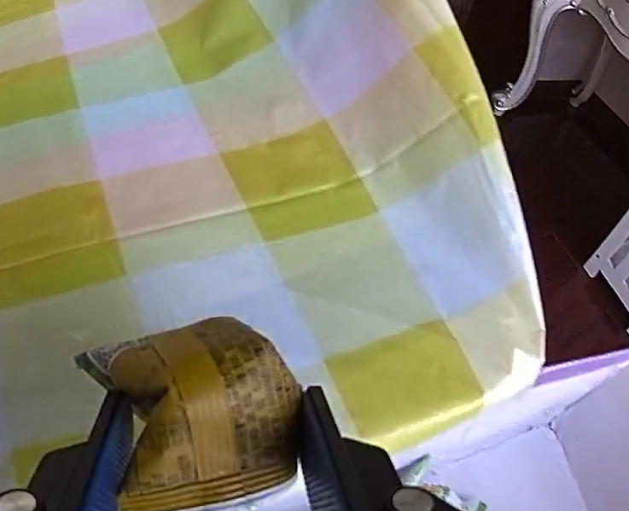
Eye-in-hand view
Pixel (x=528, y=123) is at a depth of 1505 millimetres.
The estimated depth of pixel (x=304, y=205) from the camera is 230 millimetres.
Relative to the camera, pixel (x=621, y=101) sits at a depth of 1494 millimetres.
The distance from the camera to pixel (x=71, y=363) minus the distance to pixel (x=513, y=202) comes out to -54 millimetres.
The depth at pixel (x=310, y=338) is 192 millimetres.
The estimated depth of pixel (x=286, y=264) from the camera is 209 millimetres.
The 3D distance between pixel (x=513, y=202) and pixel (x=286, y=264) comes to 103 millimetres.
